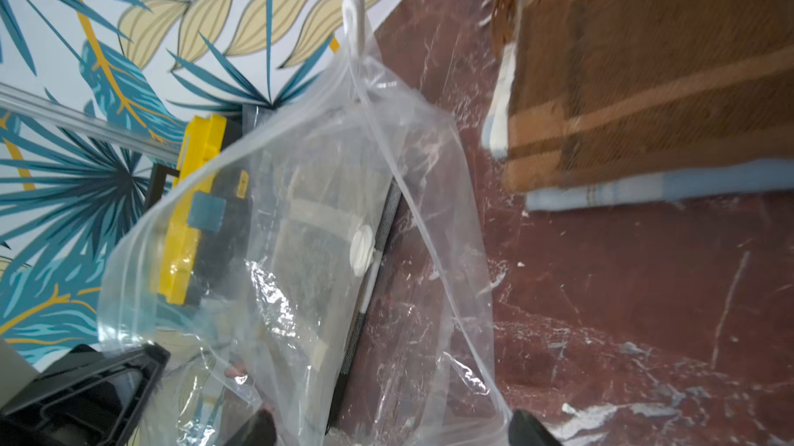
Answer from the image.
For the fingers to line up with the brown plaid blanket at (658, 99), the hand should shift 0.135 m to the right.
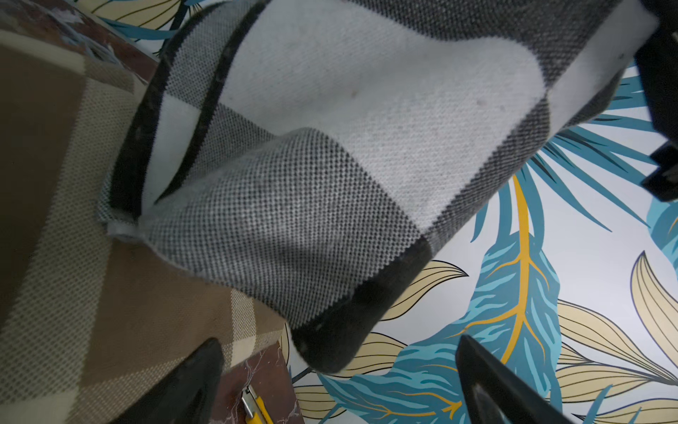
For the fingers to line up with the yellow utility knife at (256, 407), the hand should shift 0.104 m to the left.
